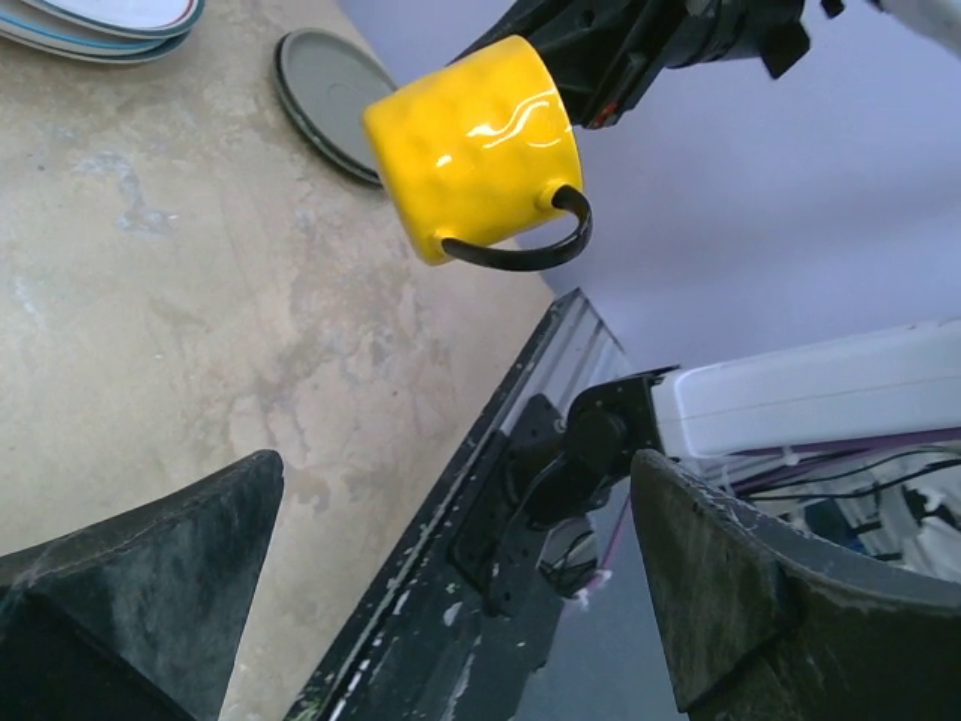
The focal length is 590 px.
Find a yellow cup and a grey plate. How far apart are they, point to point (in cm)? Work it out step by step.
Yellow cup: at (475, 146), depth ≈ 25.1 cm
Grey plate: at (328, 75), depth ≈ 49.2 cm
Gap across the image ≈ 20.0 cm
Depth gap = 49.2 - 25.1 = 24.1 cm
Straight-line distance = sqrt(gap across the image^2 + depth gap^2) = sqrt(20.0^2 + 24.1^2) = 31.3 cm
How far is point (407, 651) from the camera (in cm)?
34.7
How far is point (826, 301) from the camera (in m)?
0.60
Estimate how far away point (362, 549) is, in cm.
35.6
